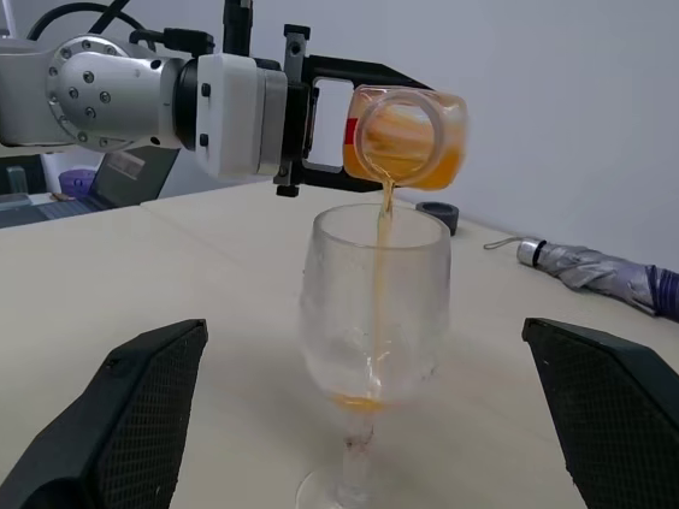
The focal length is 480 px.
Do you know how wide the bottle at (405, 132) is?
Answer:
46 mm or so.
